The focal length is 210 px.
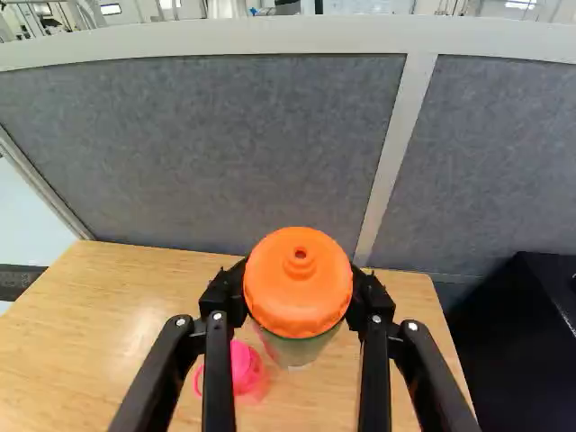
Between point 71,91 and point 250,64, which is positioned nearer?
point 250,64

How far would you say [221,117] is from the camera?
0.39 m

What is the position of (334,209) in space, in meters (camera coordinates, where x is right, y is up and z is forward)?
(0.090, 0.037, 0.501)

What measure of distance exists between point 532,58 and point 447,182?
206 millimetres

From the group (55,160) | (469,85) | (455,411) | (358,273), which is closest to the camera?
(455,411)

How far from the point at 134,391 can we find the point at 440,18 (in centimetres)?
44.8

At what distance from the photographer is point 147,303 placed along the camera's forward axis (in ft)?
1.71

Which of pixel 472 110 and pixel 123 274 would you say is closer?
pixel 472 110

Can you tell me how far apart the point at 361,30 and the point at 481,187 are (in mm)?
363

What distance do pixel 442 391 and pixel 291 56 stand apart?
0.40 metres

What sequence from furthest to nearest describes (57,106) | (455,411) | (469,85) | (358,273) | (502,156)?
(57,106) → (502,156) → (469,85) → (358,273) → (455,411)

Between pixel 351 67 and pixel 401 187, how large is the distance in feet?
0.79

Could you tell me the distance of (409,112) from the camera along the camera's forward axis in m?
0.34

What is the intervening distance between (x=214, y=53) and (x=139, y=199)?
16.39 inches

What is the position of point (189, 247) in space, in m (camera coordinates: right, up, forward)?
(-0.332, -0.069, 0.668)

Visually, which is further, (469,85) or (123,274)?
(123,274)

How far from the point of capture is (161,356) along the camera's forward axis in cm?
9.9

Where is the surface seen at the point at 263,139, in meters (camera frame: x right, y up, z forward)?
(-0.062, 0.162, 0.407)

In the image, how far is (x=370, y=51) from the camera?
0.966 ft

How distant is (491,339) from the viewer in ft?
1.78

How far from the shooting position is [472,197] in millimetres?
435

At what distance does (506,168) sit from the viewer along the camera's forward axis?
38.5 cm

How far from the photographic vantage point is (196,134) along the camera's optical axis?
1.361 ft
